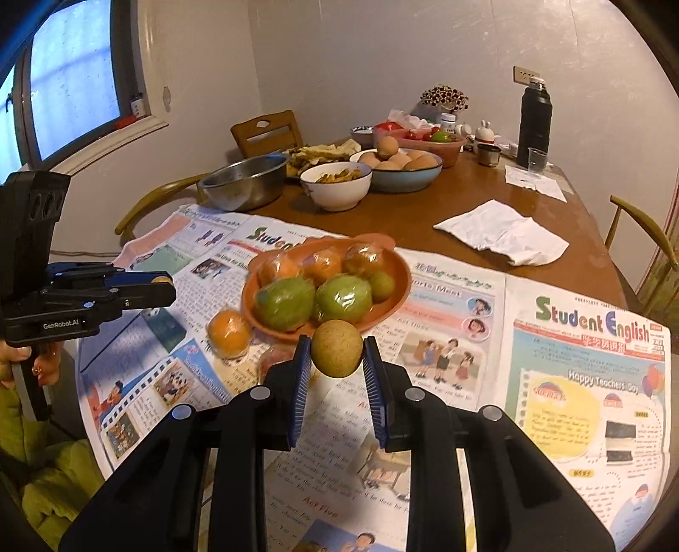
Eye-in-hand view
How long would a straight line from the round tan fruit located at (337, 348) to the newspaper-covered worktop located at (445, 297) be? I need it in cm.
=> 16.9cm
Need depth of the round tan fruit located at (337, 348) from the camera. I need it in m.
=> 0.111m
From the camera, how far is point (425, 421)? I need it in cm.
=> 6.5cm
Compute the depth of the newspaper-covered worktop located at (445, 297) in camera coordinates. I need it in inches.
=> 9.5in
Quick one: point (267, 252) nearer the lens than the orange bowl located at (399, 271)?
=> no
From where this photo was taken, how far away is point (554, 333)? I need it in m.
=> 0.181m
